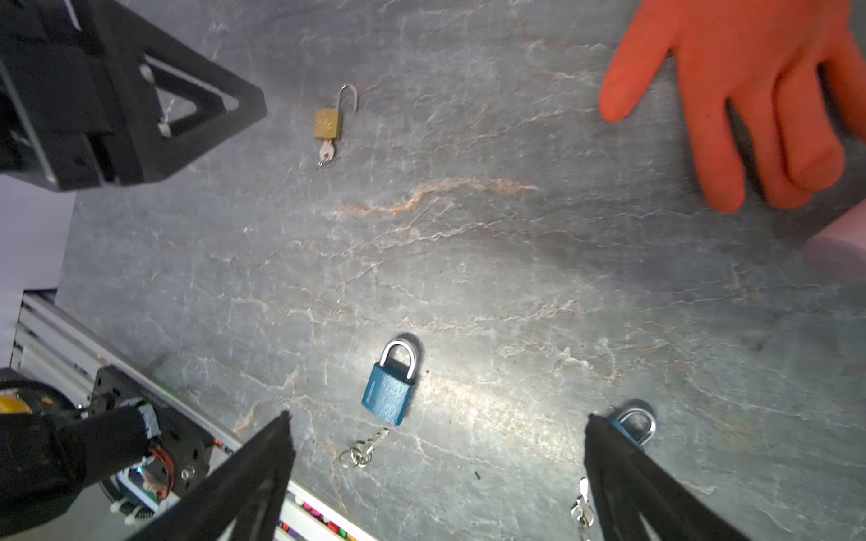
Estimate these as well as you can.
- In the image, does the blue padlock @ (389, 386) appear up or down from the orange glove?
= down
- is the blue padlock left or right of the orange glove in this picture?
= left
